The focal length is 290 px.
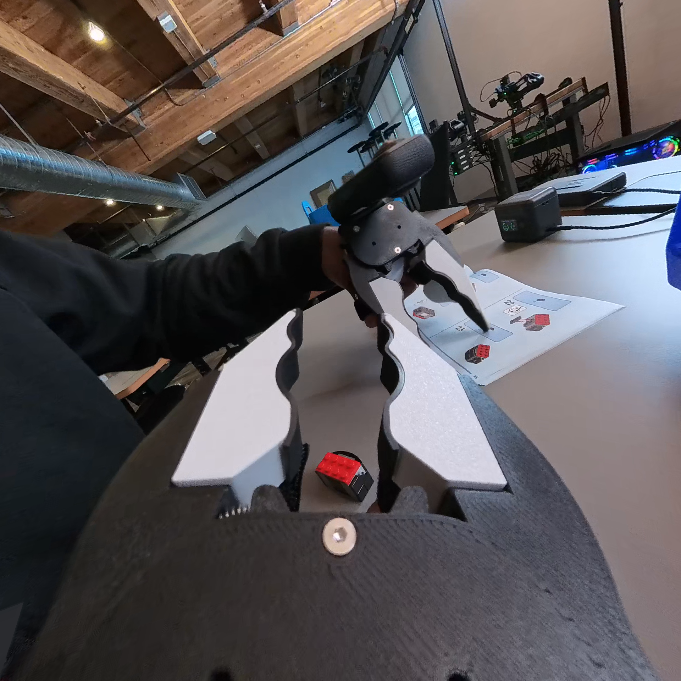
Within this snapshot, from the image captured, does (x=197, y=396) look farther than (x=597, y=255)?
No

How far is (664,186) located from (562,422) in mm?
414

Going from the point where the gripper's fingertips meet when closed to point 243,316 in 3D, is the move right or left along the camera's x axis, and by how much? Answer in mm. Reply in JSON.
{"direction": "left", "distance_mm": 119}

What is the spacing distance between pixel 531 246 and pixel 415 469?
0.451 m

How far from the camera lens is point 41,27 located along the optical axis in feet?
8.190

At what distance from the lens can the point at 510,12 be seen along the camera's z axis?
2701 millimetres

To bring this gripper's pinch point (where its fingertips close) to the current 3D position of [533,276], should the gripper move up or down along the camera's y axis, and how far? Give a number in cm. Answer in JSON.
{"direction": "up", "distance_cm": 5.9}

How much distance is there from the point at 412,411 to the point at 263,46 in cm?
544.2

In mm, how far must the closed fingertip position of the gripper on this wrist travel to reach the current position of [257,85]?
5241

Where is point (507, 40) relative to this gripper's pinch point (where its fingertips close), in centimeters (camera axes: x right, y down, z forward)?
(167.2, -298.7, 270.7)

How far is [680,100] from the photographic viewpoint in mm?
1950

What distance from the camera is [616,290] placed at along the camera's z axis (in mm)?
243

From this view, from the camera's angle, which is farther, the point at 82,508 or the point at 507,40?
the point at 507,40

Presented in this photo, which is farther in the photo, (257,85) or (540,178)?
(257,85)

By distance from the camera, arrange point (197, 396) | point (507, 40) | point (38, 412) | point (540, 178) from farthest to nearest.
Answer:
1. point (507, 40)
2. point (540, 178)
3. point (38, 412)
4. point (197, 396)

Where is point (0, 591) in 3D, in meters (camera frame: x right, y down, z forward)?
(-0.209, 0.154, 0.176)

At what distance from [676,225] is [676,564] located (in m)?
0.179

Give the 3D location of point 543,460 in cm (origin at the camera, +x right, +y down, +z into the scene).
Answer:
(4.9, 2.9, 6.9)

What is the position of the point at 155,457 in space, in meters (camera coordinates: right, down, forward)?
(-0.043, 0.027, 0.067)

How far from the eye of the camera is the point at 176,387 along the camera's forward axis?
7.195 feet

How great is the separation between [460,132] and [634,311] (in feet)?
8.347

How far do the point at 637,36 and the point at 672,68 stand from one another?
1.106 ft

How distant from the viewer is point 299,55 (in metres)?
3.818

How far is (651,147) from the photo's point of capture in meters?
1.692

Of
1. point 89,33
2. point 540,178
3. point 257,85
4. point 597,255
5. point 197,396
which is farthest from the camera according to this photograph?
point 257,85

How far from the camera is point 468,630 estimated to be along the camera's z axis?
41 mm

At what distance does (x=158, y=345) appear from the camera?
1.195 ft
